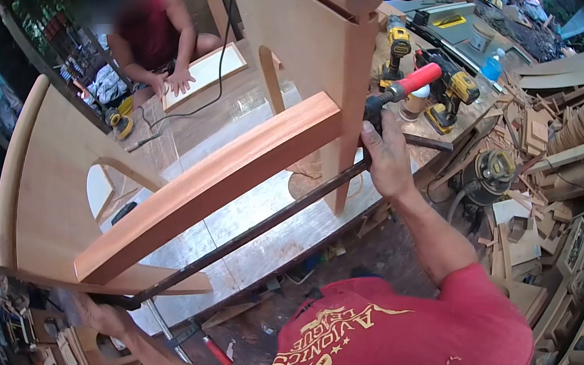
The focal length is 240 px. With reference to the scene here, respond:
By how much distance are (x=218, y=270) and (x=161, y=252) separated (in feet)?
0.704

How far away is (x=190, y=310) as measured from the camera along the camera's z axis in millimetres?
570

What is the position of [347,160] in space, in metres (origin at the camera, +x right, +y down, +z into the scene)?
(0.084, -0.033, 0.353)

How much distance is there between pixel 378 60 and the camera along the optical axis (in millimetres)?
836

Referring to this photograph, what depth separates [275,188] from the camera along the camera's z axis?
26.45 inches

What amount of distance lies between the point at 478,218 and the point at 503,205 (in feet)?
0.830

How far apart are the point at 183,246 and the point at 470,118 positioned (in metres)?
1.058

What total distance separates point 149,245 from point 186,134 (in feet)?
2.086

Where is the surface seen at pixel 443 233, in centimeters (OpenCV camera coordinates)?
(21.9, 7.6, 29.0)

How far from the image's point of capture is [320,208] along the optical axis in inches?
24.52

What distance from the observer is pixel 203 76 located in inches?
36.45

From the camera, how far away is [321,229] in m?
0.605

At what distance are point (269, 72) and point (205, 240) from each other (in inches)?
18.87

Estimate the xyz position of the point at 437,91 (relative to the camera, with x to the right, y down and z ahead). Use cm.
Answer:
(50.5, -32.0, 67.8)

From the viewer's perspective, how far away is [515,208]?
1139 mm

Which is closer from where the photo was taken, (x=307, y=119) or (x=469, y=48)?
(x=307, y=119)

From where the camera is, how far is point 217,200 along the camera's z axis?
245mm

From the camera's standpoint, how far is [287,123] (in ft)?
0.747

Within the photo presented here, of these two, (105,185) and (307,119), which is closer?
(307,119)

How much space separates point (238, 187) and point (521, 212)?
1.887m
